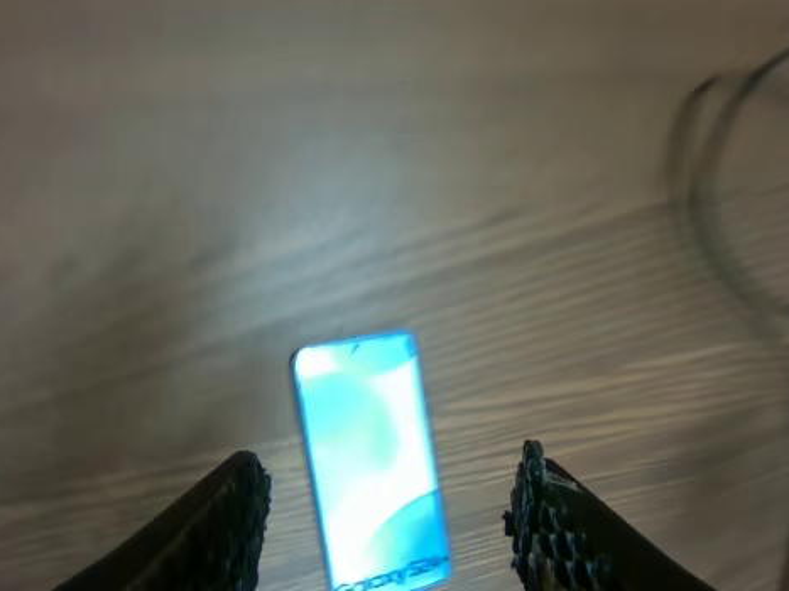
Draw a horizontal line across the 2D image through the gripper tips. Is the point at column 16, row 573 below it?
Yes.

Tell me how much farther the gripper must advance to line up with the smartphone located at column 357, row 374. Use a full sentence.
Depth-wise, along the approach, the smartphone located at column 357, row 374 lies in front of the fingers by 203 millimetres.

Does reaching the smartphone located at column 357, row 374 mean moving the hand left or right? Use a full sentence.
Compared with the jaws, the smartphone located at column 357, row 374 is off to the left.

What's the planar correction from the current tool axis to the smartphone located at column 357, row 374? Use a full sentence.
In the gripper's own frame, pointing the fingers straight at the smartphone located at column 357, row 374 calls for a shift of 24 millimetres to the left and 119 millimetres down.

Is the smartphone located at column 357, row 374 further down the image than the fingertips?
No.

